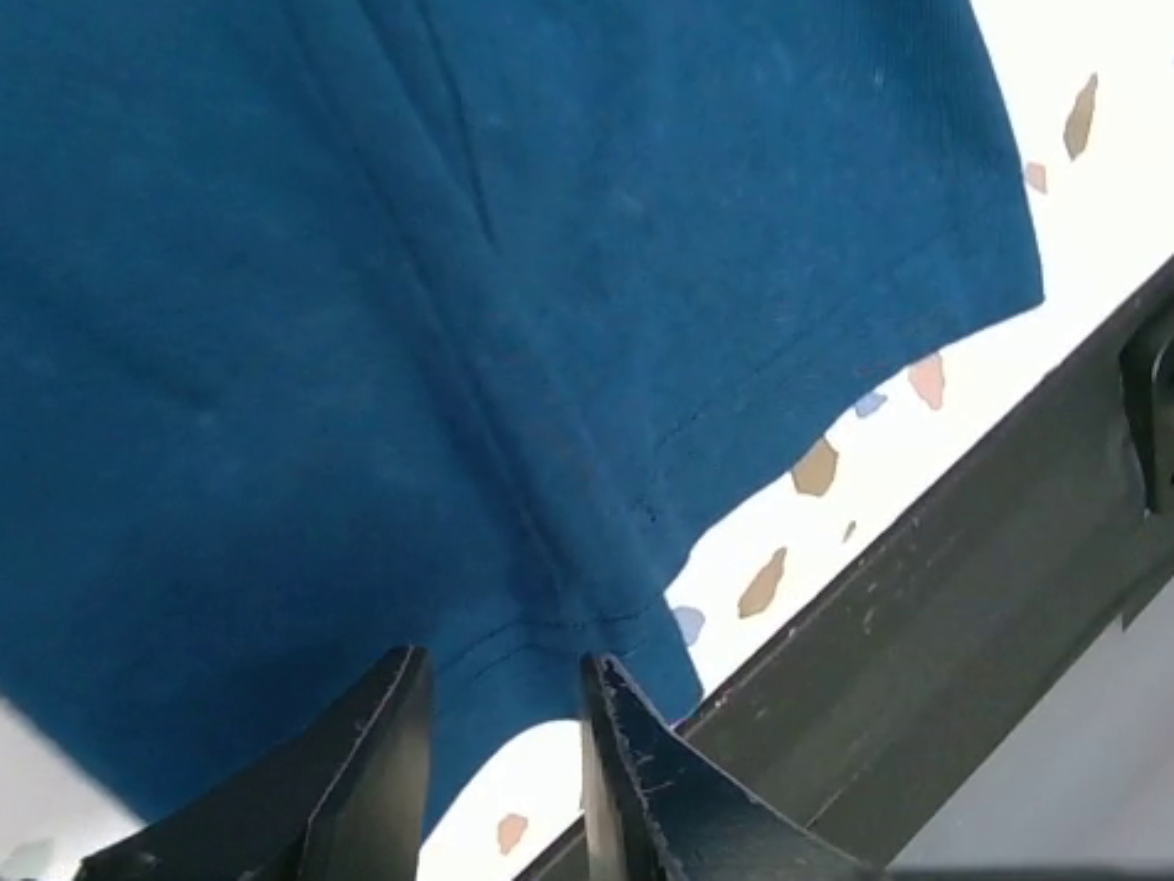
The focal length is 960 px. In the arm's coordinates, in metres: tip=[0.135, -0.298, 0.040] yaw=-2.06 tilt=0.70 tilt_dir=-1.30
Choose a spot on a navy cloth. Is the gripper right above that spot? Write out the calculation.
Navy cloth: at (270, 297)
Spot straight below the gripper: (429, 600)
Gap right in the image ≈ -0.022 m
Gap up in the image ≈ 0.055 m
Image right, in the arm's axes = (cos(yaw), sin(yaw)) = (cos(-2.06), sin(-2.06)) = (-0.470, -0.883)
Image up, in the arm's axes = (-sin(yaw), cos(yaw)) = (0.883, -0.470)
Move = gap right · image right + gap up · image up = -0.022 · (-0.470, -0.883) + 0.055 · (0.883, -0.470) = (0.059, -0.006) m
Target = tip + move = (0.135, -0.298) + (0.059, -0.006) = (0.194, -0.304) m
Distance to move = √(0.059² + (-0.006)²) = 0.059 m
Lined up (within 0.02 m)? 0.059 ≥ 0.02, so no
